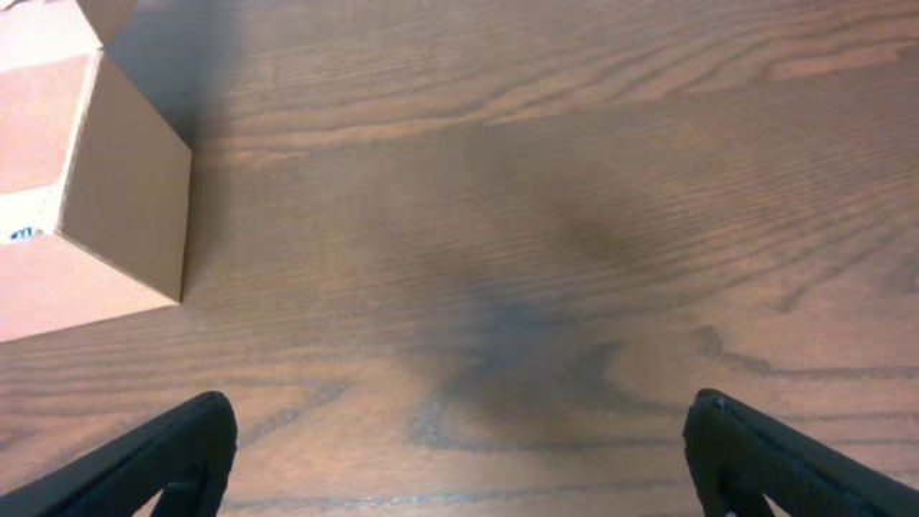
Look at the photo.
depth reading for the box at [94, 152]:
255mm
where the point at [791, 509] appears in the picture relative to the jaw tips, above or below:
below
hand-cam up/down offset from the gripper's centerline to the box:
17mm up
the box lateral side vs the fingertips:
left
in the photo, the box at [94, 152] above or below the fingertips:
above
